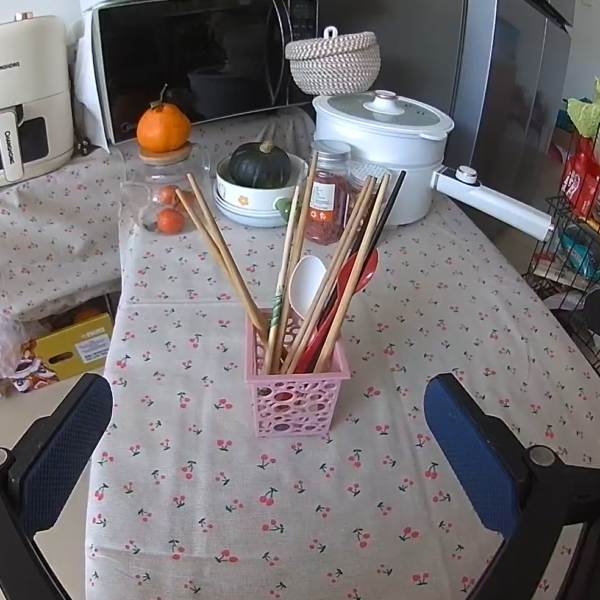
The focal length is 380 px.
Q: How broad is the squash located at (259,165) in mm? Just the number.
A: 99
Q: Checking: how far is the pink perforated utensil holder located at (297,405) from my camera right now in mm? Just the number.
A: 294
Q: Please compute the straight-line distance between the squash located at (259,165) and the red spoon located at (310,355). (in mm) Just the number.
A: 349
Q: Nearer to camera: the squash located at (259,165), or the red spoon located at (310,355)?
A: red spoon
